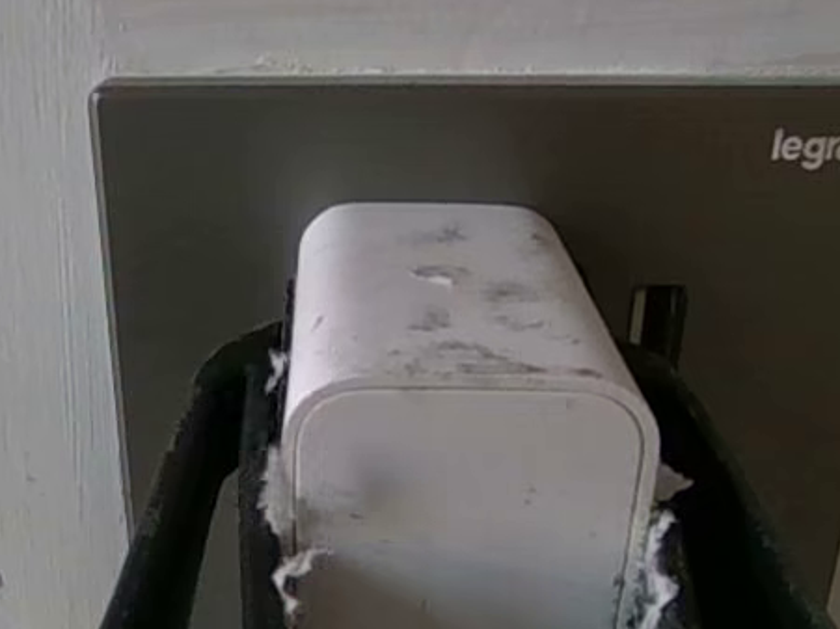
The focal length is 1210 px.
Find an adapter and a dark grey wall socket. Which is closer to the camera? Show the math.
Adapter: at (464, 555), depth ≈ 9.8 cm
Dark grey wall socket: at (181, 220), depth ≈ 12.9 cm
Compare the depths: 9.8 < 12.9
Closer: adapter
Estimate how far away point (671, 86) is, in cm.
12.3
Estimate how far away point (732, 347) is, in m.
0.134
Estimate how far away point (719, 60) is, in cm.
12.7
